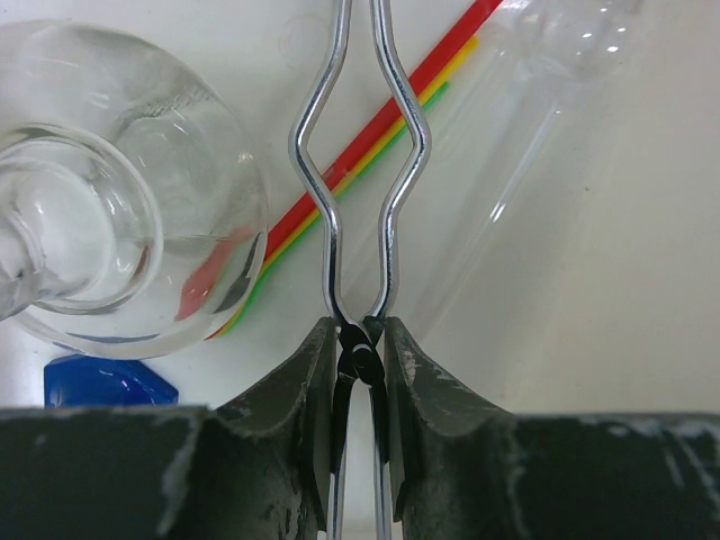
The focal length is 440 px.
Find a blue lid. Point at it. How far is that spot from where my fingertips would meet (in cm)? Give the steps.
Where the fingertips would meet: pixel (359, 325), depth ≈ 14.9 cm
Blue lid: pixel (79, 379), depth ≈ 16.5 cm
Ahead = object depth − fingertip depth = 16.5 − 14.9 = 1.6 cm
Right of the fingertips ≈ -10.7 cm
Down from the fingertips ≈ 2.3 cm
Straight-line distance = √(ahead² + right² + down²) = √(1.6² + (-10.7)² + 2.3²) = 11.1 cm
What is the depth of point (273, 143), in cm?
13.6
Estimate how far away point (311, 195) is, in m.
0.137
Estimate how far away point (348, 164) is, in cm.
13.5
